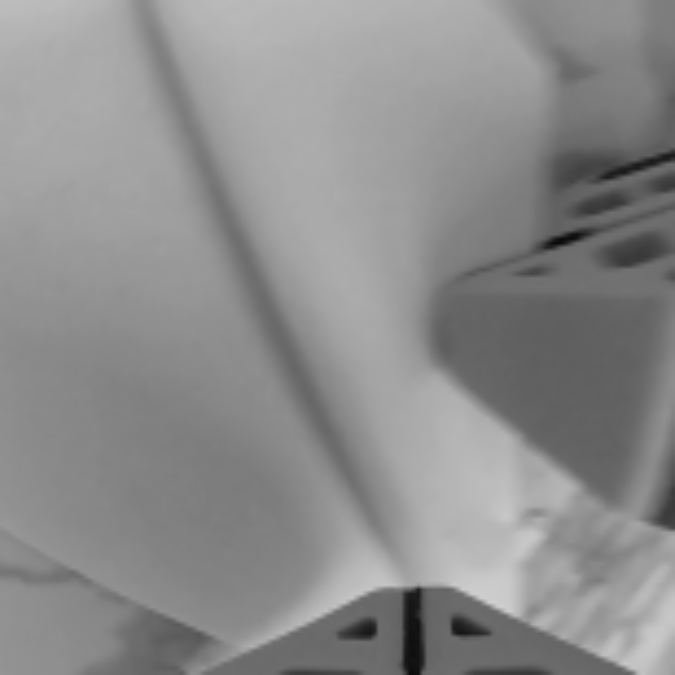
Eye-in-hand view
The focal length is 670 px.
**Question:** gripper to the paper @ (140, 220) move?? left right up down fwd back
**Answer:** 2.9 cm to the left; 5.3 cm up; 1.7 cm forward

